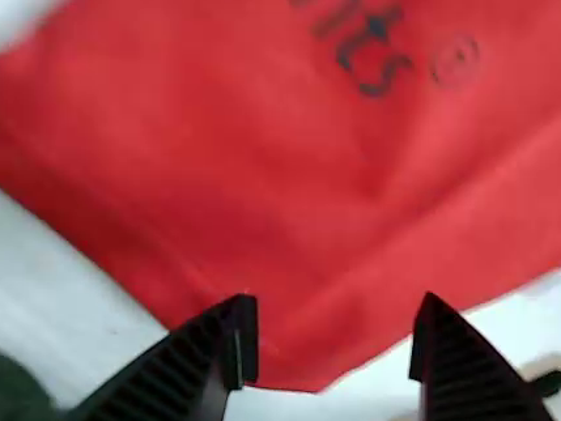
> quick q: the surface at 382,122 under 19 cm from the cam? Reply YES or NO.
YES.
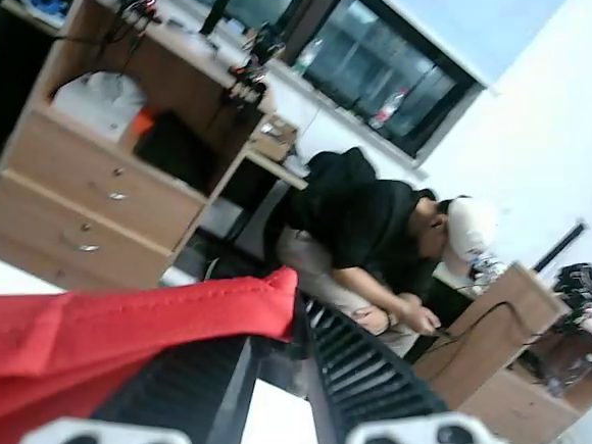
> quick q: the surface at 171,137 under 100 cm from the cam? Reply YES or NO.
NO.
